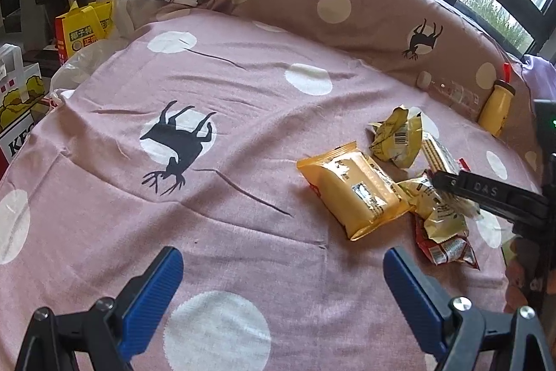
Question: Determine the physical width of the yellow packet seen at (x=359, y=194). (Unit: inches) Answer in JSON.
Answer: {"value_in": 3.1}

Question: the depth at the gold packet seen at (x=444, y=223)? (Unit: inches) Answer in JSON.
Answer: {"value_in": 8.3}

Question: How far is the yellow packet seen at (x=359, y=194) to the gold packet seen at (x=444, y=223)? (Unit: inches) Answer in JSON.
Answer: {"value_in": 3.8}

